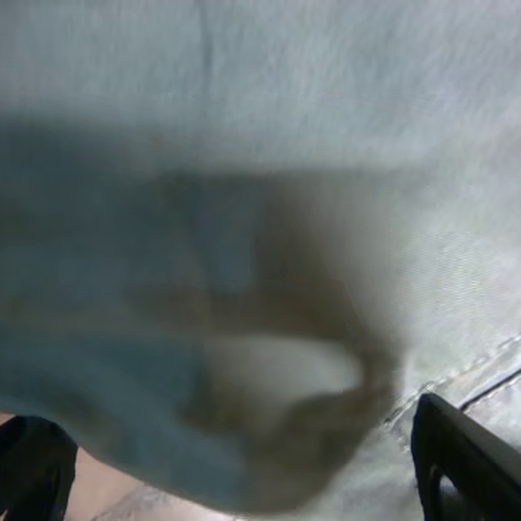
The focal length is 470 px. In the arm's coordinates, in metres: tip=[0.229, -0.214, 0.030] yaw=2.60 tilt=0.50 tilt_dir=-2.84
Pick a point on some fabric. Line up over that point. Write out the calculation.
Fabric: pixel (184, 223)
Where the gripper would land: (234, 417)
Offset right in the picture ≈ -0.014 m
Offset up in the picture ≈ 0.041 m
Picture right, in the arm's axes = (cos(yaw), sin(yaw)) = (cos(2.60), sin(2.60)) = (-0.857, 0.516)
Picture up, in the arm's axes = (-sin(yaw), cos(yaw)) = (-0.516, -0.857)
Move = offset right × picture right + offset up × picture up = -0.014 × (-0.857, 0.516) + 0.041 × (-0.516, -0.857) = (-0.009, -0.042) m
New position = tip + move = (0.229, -0.214) + (-0.009, -0.042) = (0.220, -0.256) m
Length of the move = √((-0.009)² + (-0.042)²) = 0.043 m
Lined up already (within 0.02 m)? 0.043 ≥ 0.02, so no
